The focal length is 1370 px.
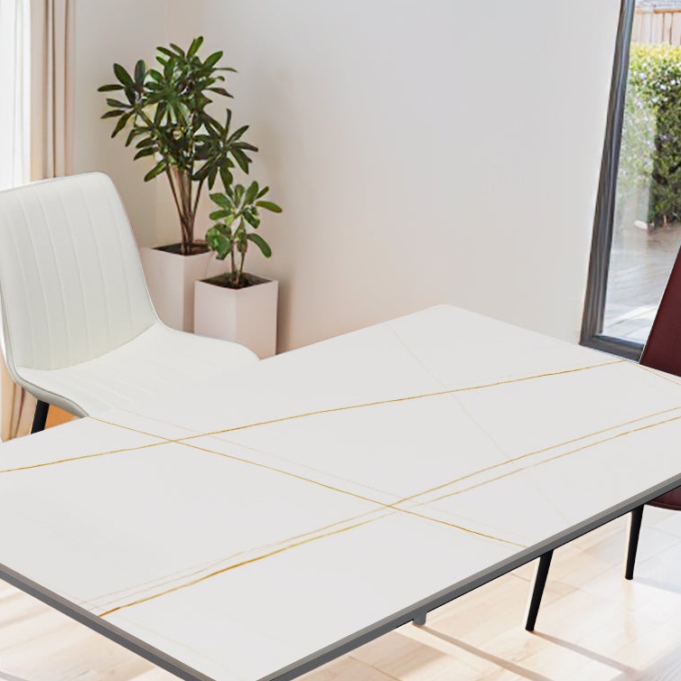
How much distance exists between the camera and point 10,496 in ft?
6.36

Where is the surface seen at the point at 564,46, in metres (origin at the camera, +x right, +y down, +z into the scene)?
(0.69, -0.91, 4.31)

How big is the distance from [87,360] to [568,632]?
1.34 m

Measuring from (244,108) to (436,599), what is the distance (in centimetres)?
345

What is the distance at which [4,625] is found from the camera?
3067 millimetres

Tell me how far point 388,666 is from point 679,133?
2267 mm

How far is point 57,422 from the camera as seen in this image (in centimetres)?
446

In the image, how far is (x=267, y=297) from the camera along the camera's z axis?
4743 mm

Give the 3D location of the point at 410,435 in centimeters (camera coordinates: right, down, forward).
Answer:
(12, 16, 227)

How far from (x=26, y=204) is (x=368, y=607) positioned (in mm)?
1946

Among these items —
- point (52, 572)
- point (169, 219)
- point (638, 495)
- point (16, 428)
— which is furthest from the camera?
point (169, 219)

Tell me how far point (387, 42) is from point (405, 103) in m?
0.21

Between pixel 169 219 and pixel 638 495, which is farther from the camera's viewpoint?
pixel 169 219

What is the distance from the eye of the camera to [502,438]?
228cm

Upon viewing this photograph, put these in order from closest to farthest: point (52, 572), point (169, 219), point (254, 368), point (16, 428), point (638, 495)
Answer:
1. point (52, 572)
2. point (638, 495)
3. point (254, 368)
4. point (16, 428)
5. point (169, 219)

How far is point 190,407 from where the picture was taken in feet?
7.78

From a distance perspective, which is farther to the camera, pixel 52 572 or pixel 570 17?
pixel 570 17

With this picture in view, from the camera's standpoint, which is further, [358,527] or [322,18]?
[322,18]

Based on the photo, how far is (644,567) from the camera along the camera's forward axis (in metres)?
3.53

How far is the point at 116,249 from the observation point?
350 centimetres

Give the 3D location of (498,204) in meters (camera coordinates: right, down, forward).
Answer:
(0.50, -0.44, 4.45)

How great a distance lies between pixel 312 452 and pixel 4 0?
2.39 meters

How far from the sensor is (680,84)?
4.44 metres
